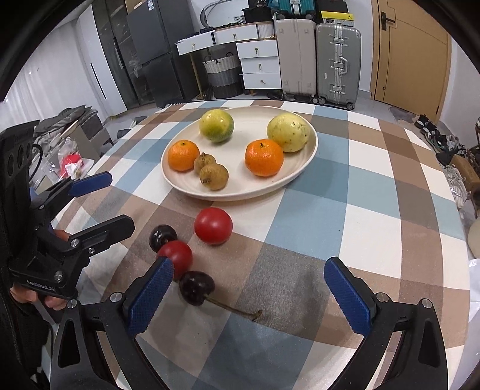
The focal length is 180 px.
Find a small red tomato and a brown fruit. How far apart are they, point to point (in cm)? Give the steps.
Small red tomato: pixel (214, 225), depth ≈ 14.2 cm
Brown fruit: pixel (204, 159), depth ≈ 19.2 cm
Difference across the image ≈ 7.0 cm
Depth difference = 19.2 − 14.2 = 5.0 cm
Straight-line distance = √(difference across the image² + depth difference²) = √(7.0² + 5.0²) = 8.6 cm
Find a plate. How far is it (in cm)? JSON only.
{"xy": [250, 119], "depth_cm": 27.2}
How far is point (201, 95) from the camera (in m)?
1.703
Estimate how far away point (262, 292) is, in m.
0.129
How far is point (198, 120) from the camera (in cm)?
26.4
